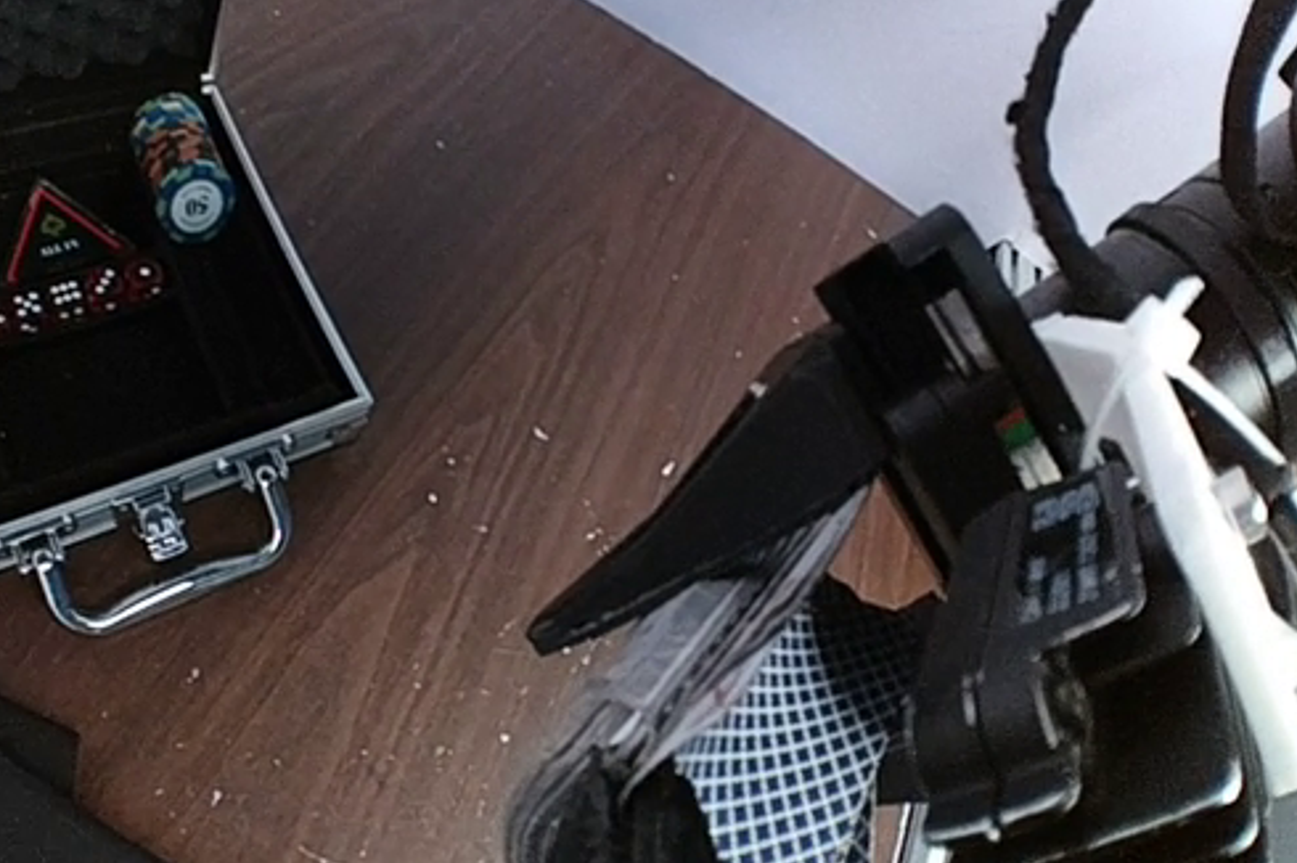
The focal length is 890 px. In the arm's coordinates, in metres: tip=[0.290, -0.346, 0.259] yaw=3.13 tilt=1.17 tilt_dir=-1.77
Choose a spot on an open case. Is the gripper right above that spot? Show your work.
Open case: at (48, 223)
Spot straight below the gripper: (634, 809)
Gap right in the image ≈ -0.203 m
Gap up in the image ≈ 0.253 m
Image right, in the arm's axes = (cos(yaw), sin(yaw)) = (cos(3.13), sin(3.13)) = (-1.000, 0.012)
Image up, in the arm's axes = (-sin(yaw), cos(yaw)) = (-0.012, -1.000)
Move = gap right * image right + gap up * image up = -0.203 * (-1.000, 0.012) + 0.253 * (-0.012, -1.000) = (0.200, -0.255) m
Goal = tip + move = (0.290, -0.346) + (0.200, -0.255) = (0.490, -0.601) m
Distance to move = sqrt(0.200^2 + (-0.255)^2) = 0.324 m
Lined up (within 0.02 m)? 0.324 >= 0.02, so no
